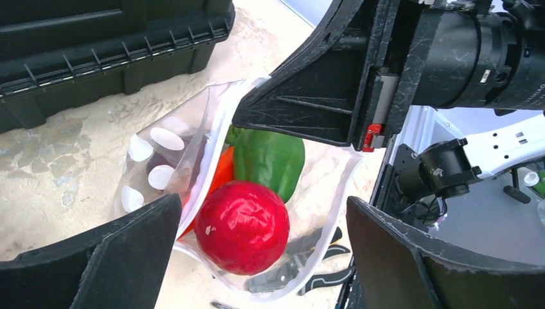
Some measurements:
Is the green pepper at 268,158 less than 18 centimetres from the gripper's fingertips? Yes.
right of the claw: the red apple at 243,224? No.
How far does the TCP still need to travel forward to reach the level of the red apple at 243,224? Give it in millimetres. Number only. 10
